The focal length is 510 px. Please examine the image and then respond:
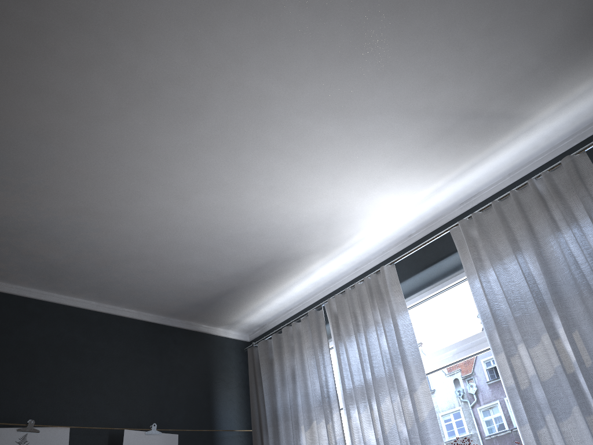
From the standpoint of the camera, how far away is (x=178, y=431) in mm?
3745

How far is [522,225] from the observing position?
2.77 metres

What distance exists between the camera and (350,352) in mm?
3391

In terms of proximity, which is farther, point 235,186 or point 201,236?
point 201,236

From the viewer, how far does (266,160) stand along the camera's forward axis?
8.96 ft

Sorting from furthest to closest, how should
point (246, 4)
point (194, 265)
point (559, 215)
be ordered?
point (194, 265)
point (559, 215)
point (246, 4)

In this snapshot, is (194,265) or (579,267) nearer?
(579,267)

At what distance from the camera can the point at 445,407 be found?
127 inches

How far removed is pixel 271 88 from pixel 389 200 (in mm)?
1179

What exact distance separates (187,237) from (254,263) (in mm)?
570

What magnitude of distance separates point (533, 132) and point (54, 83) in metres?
2.41

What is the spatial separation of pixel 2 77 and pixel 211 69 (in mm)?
853

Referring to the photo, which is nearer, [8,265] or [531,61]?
[531,61]

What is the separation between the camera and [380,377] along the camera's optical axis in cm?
318

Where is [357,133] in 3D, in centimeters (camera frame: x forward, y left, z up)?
(265, -31, 50)

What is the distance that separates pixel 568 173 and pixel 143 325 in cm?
309

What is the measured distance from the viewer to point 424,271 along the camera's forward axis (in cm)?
341

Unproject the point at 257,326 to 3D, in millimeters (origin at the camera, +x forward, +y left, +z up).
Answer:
(4496, 342, -838)

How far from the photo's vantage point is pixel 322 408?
139 inches

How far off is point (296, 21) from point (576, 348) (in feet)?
6.24

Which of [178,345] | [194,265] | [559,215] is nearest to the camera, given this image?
[559,215]

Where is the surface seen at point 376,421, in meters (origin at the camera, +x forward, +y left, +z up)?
(3.07, -0.48, -1.14)

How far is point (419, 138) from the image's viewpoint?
2.74 meters
